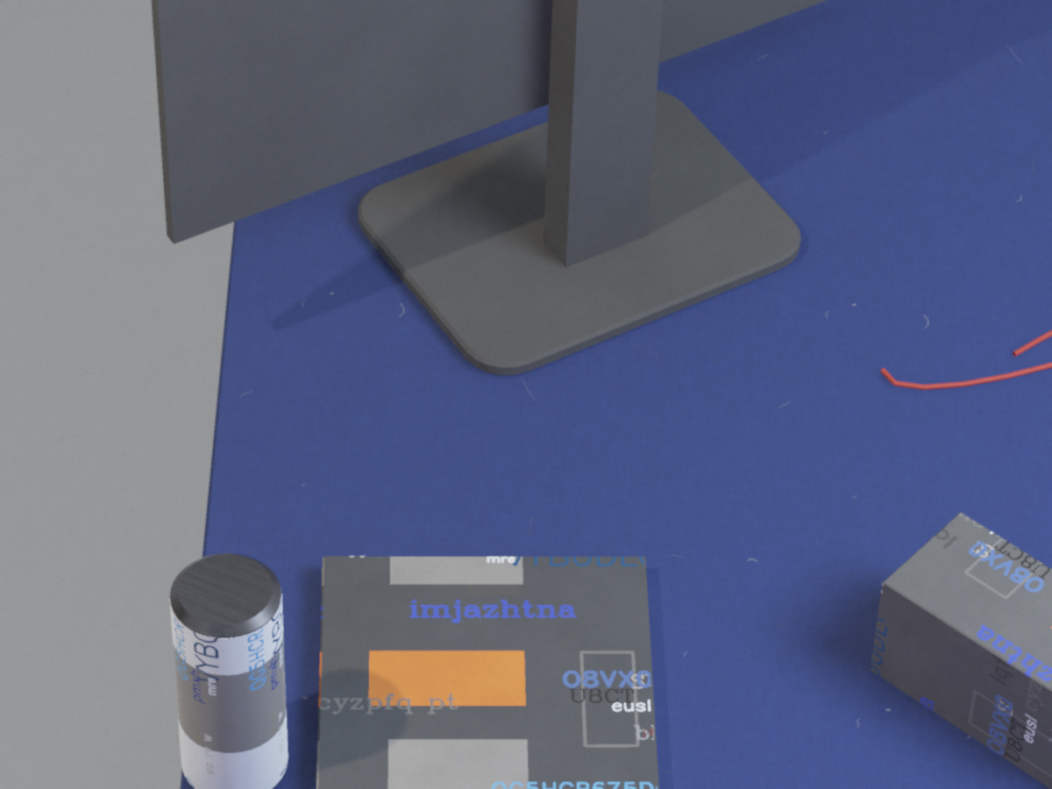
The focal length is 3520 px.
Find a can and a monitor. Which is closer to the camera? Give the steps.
Can: at (230, 672), depth ≈ 167.6 cm
Monitor: at (500, 206), depth ≈ 205.0 cm
Comparison: 167.6 < 205.0
Closer: can
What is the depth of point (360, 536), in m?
1.88
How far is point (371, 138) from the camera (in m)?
1.90
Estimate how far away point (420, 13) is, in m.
1.86
